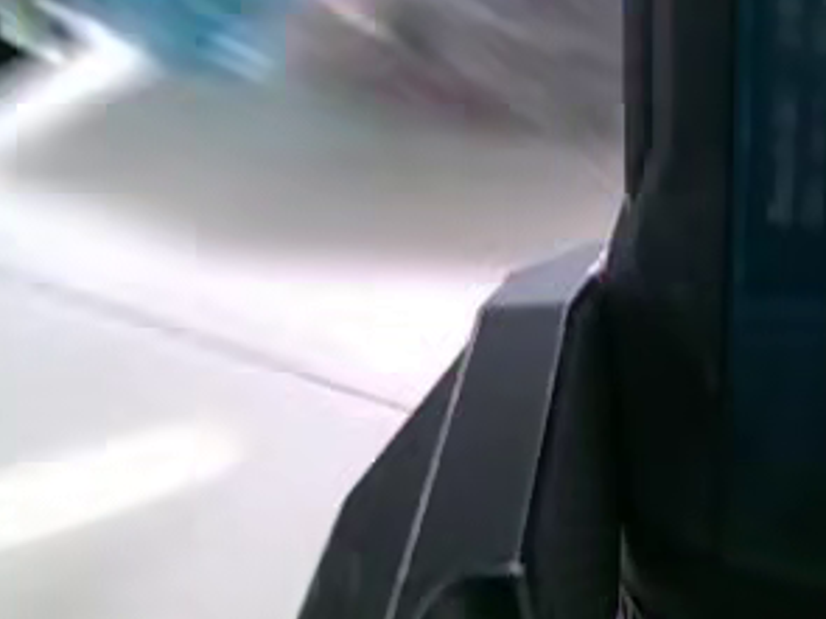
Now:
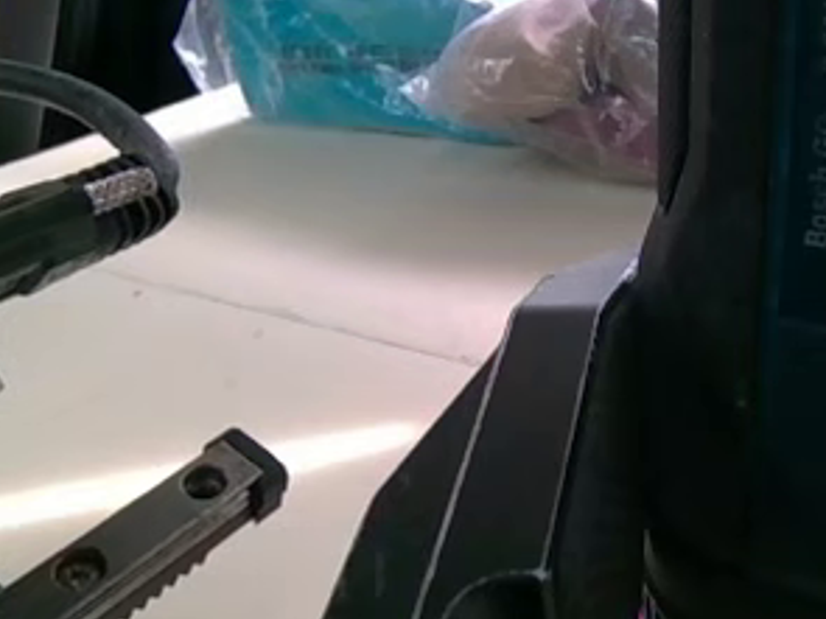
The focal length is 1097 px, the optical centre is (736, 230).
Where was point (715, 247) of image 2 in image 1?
on the gripper
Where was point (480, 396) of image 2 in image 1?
on the gripper
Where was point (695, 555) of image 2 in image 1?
on the gripper
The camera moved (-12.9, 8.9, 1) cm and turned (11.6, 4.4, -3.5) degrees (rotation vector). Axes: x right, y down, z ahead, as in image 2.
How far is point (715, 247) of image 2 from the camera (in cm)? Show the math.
Match in image 1: it moves with the camera, so can't triangulate
Estimated depth ≈ 7.2 cm
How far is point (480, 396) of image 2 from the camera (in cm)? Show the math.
Match in image 1: it moves with the camera, so can't triangulate
Estimated depth ≈ 6.8 cm
